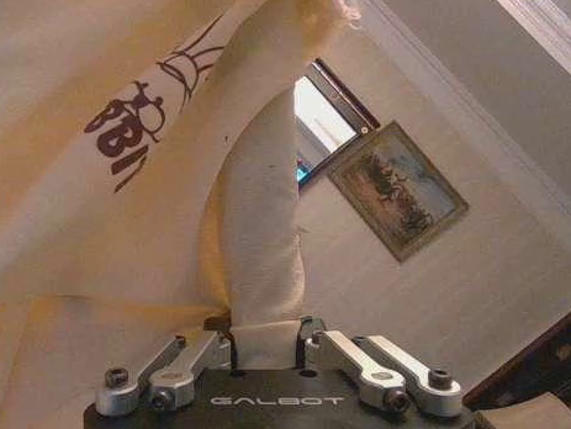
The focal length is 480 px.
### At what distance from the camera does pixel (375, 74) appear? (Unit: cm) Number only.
363.0

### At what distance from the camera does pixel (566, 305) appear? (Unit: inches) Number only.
137.8

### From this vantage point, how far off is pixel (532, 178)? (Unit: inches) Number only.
140.0

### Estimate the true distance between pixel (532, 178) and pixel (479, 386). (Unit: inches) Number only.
58.7

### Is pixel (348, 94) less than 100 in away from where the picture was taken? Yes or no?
no

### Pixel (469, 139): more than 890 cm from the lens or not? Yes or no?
no

